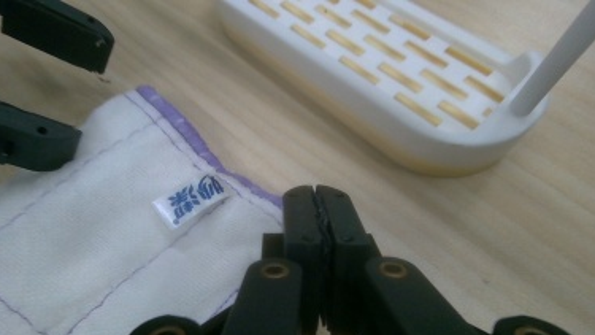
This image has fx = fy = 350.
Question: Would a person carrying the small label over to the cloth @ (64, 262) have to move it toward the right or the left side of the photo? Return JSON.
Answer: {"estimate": "left"}

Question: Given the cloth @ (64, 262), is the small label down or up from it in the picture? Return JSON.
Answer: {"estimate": "up"}

